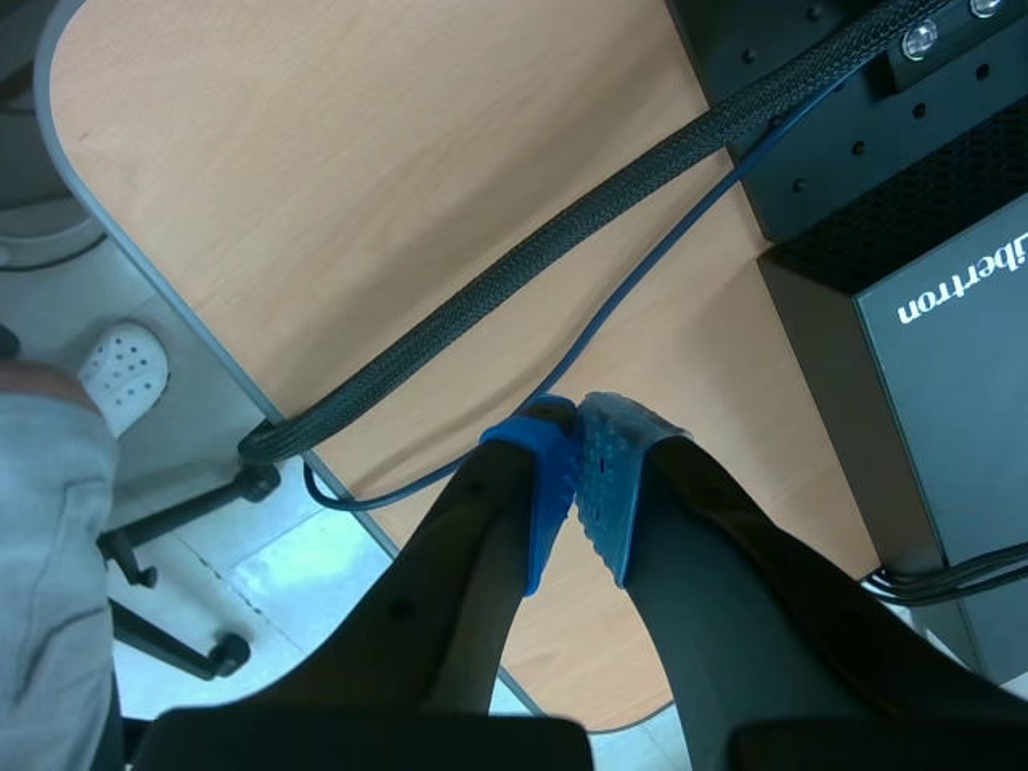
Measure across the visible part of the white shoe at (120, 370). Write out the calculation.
True size ≈ 11.4 cm
Edge pixels: (96, 342), (151, 405)
Apparent size = sqrt((151 - 96)^2 + (405 - 342)^2) = 84 px
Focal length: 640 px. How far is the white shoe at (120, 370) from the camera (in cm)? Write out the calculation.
Depth = focal length * true size / apparent size = 640 * 11.4 / 84 = 86.9 cm
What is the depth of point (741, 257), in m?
0.293
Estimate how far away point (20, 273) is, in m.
0.889
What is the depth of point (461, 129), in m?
0.257
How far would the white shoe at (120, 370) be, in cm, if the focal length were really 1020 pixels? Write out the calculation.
Depth = focal length * true size / apparent size = 1020 * 11.4 / 84 = 138.4 cm
